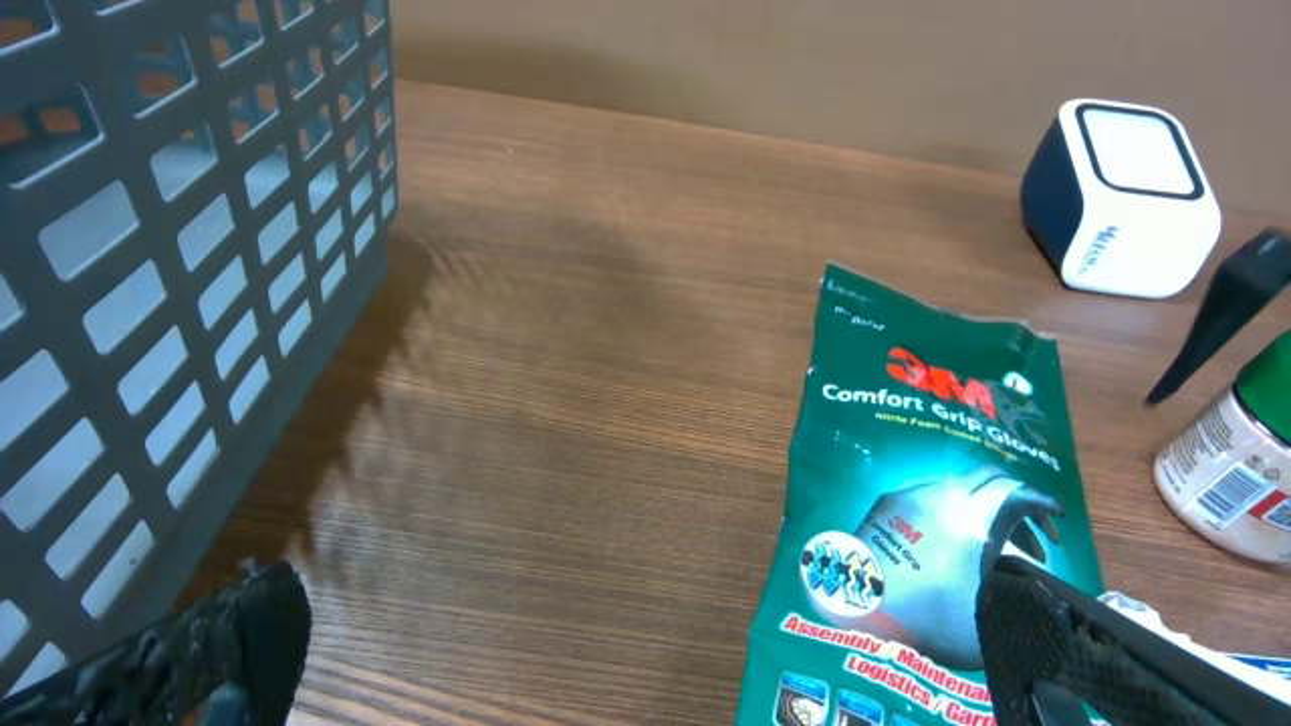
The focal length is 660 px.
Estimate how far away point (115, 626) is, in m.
0.19
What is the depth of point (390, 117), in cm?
32.5
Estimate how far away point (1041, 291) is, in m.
0.44
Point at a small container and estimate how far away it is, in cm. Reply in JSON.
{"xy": [1221, 470], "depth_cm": 27.5}
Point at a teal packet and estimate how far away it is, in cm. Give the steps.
Position in the image: (934, 474)
Endpoints: (786, 494), (1097, 558)
Apparent span = √((1097 - 786)² + (558 - 494)²) = 318 px
Actual span ≈ 13.3 cm
Depth = focal length · actual span / apparent span = 660 · 13.3 / 318 = 27.6 cm
